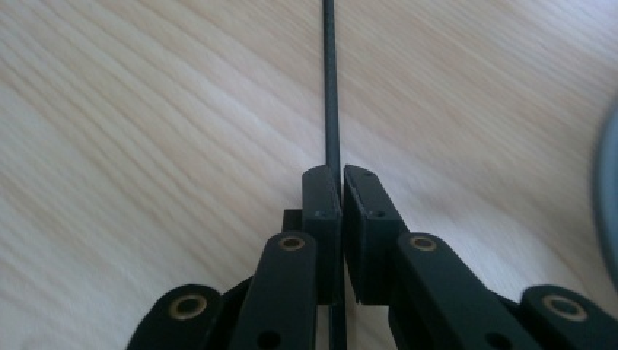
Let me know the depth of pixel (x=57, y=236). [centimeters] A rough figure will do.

Around 12 centimeters.

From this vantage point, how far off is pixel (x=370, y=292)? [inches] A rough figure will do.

I'd say 3 inches.

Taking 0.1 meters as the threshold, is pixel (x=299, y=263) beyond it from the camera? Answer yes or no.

No

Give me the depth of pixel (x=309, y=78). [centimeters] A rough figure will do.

Maybe 13 centimeters.

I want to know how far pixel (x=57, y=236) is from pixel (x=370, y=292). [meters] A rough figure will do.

Estimated: 0.11 meters.

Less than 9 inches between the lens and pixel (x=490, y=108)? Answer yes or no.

Yes

